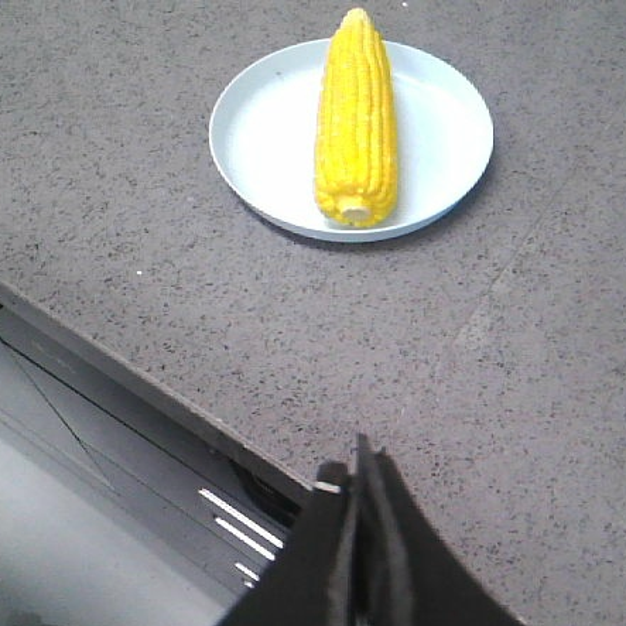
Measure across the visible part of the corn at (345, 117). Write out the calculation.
Physical size ≈ 4.7 cm
Edges: (318, 117), (394, 117)
Size in the image = 394 - 318 = 76 px
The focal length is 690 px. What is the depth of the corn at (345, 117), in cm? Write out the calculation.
Distance = focal length · physical size / size in the image = 690 · 4.7 / 76 = 42.7 cm
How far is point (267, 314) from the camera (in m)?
0.396
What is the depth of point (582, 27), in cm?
54.9
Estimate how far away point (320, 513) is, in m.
0.093
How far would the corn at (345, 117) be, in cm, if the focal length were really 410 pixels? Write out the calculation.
Distance = focal length · physical size / size in the image = 410 · 4.7 / 76 = 25.4 cm
